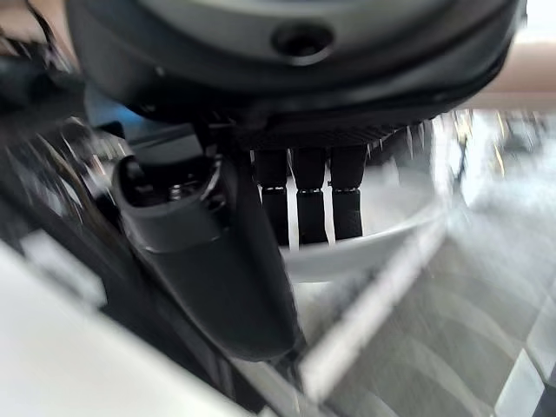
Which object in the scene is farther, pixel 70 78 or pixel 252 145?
pixel 70 78

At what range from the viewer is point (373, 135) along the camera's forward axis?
7.0 cm

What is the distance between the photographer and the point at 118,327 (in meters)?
0.218

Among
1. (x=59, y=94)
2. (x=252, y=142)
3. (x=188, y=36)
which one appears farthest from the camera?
(x=59, y=94)

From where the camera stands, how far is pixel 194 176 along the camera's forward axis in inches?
2.34

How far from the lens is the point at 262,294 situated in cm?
7.9

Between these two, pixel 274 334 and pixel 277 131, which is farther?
pixel 274 334

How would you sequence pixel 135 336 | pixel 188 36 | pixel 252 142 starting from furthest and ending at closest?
pixel 135 336
pixel 252 142
pixel 188 36

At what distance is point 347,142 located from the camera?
76mm

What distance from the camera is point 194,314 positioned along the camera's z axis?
0.258 ft

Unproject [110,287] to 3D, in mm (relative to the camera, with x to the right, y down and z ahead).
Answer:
(-131, 55, 207)

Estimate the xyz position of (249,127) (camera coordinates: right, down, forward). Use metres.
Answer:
(-0.006, -0.021, 0.060)

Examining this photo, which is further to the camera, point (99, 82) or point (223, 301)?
point (223, 301)

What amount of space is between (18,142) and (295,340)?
0.629ft

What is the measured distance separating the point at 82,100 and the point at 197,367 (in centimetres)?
25.8

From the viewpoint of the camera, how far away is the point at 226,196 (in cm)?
6.1

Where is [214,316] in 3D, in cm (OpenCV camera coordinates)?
(-1.9, 3.0, 7.8)

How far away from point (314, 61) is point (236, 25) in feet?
0.045

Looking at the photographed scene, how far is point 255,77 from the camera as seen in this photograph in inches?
1.86

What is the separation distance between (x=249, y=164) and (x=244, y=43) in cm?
3.3

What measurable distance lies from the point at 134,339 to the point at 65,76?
20.3cm

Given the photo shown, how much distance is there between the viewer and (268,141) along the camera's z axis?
0.069 metres

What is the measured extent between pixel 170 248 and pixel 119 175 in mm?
20
